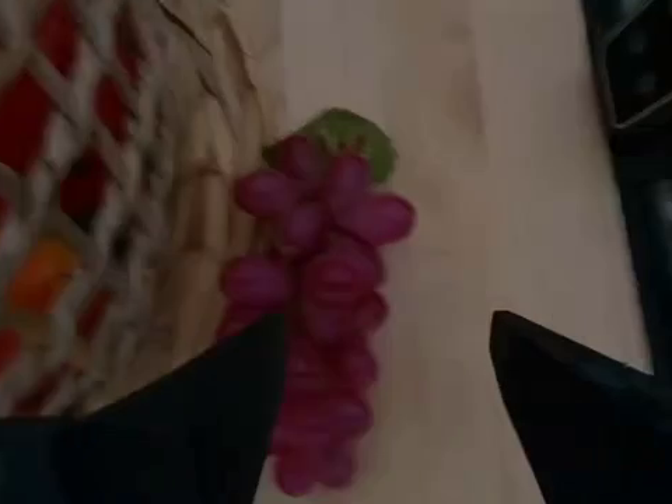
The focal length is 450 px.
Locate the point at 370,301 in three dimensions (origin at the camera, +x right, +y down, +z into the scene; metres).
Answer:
(0.014, 0.020, 0.182)

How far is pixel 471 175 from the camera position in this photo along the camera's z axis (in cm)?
22.1

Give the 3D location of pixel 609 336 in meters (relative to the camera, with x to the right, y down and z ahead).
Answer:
(0.129, 0.040, 0.207)

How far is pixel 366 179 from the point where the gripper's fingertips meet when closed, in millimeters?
94

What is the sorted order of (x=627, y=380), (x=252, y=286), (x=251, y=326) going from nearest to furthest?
(x=627, y=380) → (x=251, y=326) → (x=252, y=286)

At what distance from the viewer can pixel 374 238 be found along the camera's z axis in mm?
184

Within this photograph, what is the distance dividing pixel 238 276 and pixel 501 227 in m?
0.127

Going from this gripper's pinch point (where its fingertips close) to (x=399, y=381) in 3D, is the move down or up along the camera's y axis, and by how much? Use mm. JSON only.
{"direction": "down", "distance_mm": 38}

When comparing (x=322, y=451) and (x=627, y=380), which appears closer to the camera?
(x=627, y=380)

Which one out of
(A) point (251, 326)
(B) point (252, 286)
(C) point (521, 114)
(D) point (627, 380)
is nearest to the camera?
(D) point (627, 380)

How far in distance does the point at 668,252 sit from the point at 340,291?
0.541 feet

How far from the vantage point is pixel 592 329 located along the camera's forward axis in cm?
20.7

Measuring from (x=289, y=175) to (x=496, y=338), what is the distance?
11.8 cm

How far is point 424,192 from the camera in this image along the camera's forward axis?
0.717 feet

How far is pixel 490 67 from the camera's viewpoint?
233mm

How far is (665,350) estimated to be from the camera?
20.4cm

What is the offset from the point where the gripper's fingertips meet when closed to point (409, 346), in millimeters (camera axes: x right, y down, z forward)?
(19, 23, 95)

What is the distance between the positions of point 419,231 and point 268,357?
14.1 cm

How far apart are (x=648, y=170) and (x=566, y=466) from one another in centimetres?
20.5

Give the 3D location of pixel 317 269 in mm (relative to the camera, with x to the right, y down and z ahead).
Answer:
(-7, 7, 176)

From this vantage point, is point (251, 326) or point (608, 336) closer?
point (251, 326)

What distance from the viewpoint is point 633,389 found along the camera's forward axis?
65mm

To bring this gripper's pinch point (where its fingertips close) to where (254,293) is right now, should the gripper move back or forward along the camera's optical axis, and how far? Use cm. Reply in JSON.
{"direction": "forward", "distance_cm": 6.1}

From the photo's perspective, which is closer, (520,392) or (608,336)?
(520,392)

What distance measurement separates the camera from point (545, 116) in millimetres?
228

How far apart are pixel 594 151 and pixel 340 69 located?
136 mm

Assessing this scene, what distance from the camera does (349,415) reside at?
0.570 feet
